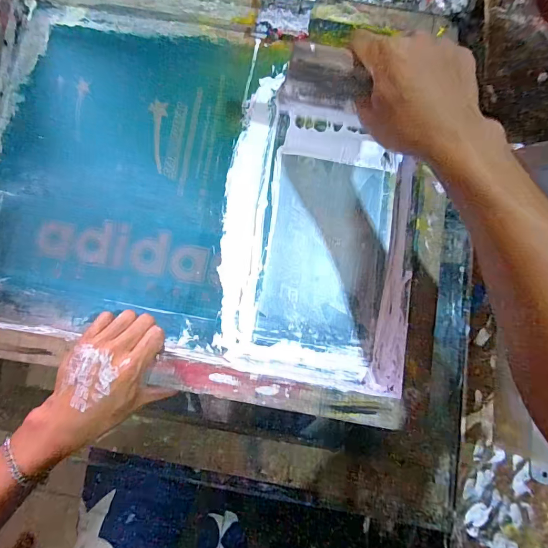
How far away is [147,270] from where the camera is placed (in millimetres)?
403

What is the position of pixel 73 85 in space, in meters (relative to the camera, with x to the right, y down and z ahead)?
(-0.252, -0.238, 0.403)

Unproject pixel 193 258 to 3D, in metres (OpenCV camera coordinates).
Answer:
(-0.096, -0.019, 0.409)

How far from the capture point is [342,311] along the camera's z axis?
0.426 m

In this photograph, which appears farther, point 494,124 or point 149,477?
point 149,477

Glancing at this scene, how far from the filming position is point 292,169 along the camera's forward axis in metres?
0.426

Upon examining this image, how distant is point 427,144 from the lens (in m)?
0.280

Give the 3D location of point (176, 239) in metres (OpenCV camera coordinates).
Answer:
(-0.117, -0.042, 0.409)

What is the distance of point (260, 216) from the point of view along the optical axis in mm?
418

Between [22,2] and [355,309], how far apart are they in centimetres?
55.2

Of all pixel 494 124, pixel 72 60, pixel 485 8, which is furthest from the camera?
pixel 485 8

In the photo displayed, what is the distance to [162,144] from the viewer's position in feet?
1.357

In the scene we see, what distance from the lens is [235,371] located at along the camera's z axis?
0.367 meters

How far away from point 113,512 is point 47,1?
0.628 metres

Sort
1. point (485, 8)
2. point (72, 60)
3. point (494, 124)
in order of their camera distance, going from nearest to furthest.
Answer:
point (494, 124) < point (72, 60) < point (485, 8)

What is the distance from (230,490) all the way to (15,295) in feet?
1.125

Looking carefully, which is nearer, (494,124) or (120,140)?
(494,124)

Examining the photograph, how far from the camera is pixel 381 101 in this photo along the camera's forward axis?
11.35 inches

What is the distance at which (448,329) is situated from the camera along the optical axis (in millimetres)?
446

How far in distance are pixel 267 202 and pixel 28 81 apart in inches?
13.14

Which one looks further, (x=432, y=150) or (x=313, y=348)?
(x=313, y=348)

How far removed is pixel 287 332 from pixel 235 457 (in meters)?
0.183

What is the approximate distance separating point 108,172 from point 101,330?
0.197 meters
